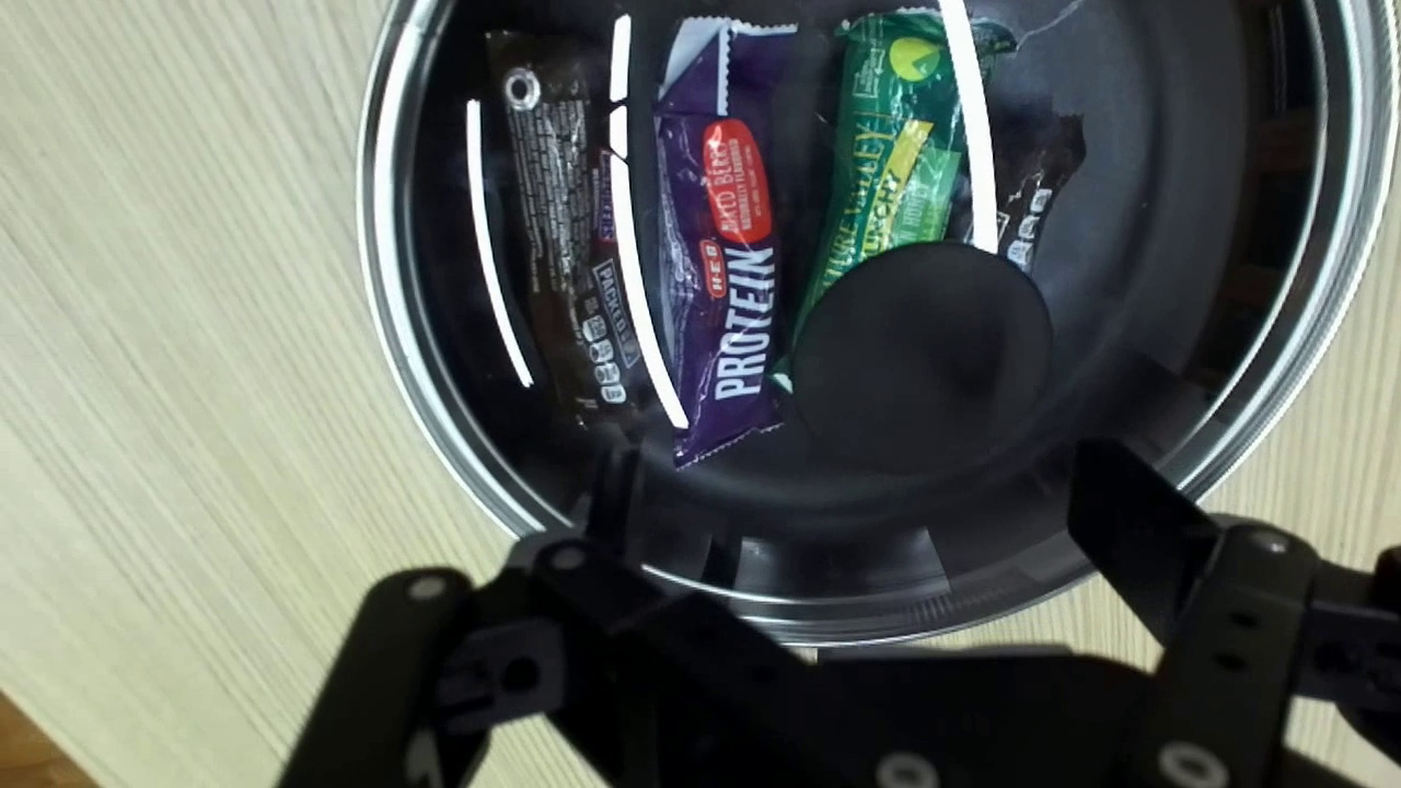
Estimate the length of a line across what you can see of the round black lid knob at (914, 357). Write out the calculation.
Real span ≈ 5.7 cm
Endpoints: (797, 338), (1044, 380)
Apparent span = √((1044 - 797)² + (380 - 338)²) = 251 px
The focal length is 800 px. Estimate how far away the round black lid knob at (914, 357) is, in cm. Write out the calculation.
Depth = focal length × real span / apparent span = 800 × 5.7 / 251 = 18.2 cm
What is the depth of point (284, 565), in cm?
35.9
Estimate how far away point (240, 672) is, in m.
0.389
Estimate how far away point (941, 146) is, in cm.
23.8
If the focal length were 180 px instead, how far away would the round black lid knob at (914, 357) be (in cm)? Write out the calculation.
Depth = focal length × real span / apparent span = 180 × 5.7 / 251 = 4.1 cm
